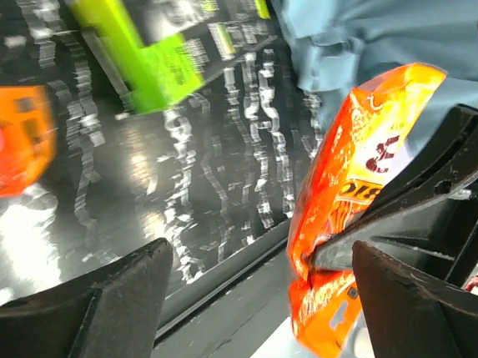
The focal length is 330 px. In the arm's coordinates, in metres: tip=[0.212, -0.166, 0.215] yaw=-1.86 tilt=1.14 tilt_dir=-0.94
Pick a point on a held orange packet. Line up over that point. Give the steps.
Held orange packet: pixel (359, 159)
Spot straight below the gripper: (71, 214)
Error right in the picture ≈ 0.024 m
Error up in the picture ≈ 0.039 m
Picture right, in the arm's axes = (cos(yaw), sin(yaw)) = (cos(-1.86), sin(-1.86)) = (-0.285, -0.958)
Picture up, in the arm's axes = (-sin(yaw), cos(yaw)) = (0.958, -0.285)
Move = error right * picture right + error up * picture up = 0.024 * (-0.285, -0.958) + 0.039 * (0.958, -0.285) = (0.031, -0.034) m
Goal = tip + move = (0.212, -0.166) + (0.031, -0.034) = (0.243, -0.200) m
Length of the move = sqrt(0.031^2 + (-0.034)^2) = 0.046 m
Lined up before moving (within 0.02 m)? 0.046 >= 0.02, so no
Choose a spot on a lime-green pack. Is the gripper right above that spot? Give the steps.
Lime-green pack: pixel (154, 58)
Spot straight below the gripper: (71, 214)
Error right in the picture ≈ 0.043 m
Error up in the picture ≈ 0.130 m
Picture right, in the arm's axes = (cos(yaw), sin(yaw)) = (cos(-1.86), sin(-1.86)) = (-0.285, -0.958)
Picture up, in the arm's axes = (-sin(yaw), cos(yaw)) = (0.958, -0.285)
Move = error right * picture right + error up * picture up = 0.043 * (-0.285, -0.958) + 0.130 * (0.958, -0.285) = (0.112, -0.078) m
Goal = tip + move = (0.212, -0.166) + (0.112, -0.078) = (0.324, -0.244) m
Length of the move = sqrt(0.112^2 + (-0.078)^2) = 0.136 m
Lined up (within 0.02 m)? 0.136 >= 0.02, so no
